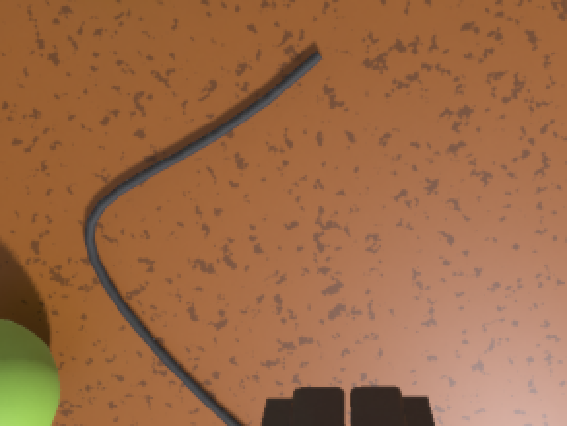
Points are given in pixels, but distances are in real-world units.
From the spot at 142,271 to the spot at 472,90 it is 14.2 centimeters.
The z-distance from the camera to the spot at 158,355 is 27.0 centimeters.
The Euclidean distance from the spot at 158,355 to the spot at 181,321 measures 1.6 centimeters.
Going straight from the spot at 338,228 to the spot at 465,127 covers 6.0 centimeters.
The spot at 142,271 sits 26.5 centimeters from the camera.
